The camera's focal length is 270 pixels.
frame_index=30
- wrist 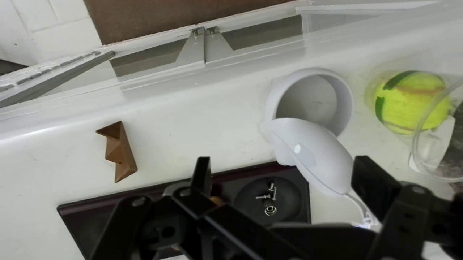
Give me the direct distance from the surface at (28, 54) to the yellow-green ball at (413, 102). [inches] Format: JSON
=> {"estimate_in": 67.2}
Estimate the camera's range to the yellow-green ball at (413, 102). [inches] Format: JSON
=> {"estimate_in": 9.5}
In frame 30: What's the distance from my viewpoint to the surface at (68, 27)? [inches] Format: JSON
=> {"estimate_in": 52.7}
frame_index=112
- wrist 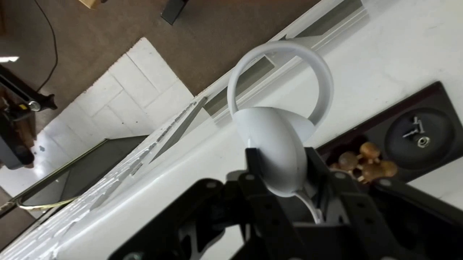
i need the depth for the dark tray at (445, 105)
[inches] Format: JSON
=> {"estimate_in": 13.5}
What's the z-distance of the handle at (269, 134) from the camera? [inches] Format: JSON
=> {"estimate_in": 6.8}
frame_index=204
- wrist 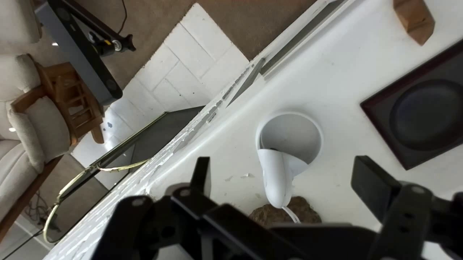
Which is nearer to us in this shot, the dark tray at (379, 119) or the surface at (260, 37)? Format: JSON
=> {"estimate": "dark tray at (379, 119)"}
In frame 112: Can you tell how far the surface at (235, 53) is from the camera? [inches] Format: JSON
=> {"estimate_in": 60.7}
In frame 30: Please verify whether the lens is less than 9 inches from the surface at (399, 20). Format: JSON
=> {"estimate": false}
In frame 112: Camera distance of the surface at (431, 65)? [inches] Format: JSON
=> {"estimate_in": 13.3}
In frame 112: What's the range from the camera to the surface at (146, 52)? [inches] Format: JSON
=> {"estimate_in": 61.7}
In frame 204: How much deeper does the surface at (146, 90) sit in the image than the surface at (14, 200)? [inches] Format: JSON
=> {"estimate_in": 15.7}
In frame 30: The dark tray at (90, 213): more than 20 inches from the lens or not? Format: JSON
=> {"estimate": false}
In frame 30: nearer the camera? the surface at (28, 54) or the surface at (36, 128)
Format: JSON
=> {"estimate": "surface at (36, 128)"}
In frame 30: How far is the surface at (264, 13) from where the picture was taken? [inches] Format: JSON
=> {"estimate_in": 53.1}
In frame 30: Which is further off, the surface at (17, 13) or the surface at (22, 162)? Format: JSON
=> {"estimate": "surface at (17, 13)"}
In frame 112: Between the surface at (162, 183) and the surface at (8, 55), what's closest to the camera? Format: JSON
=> {"estimate": "surface at (162, 183)"}
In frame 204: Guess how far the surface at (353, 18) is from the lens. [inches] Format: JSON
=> {"estimate_in": 12.1}
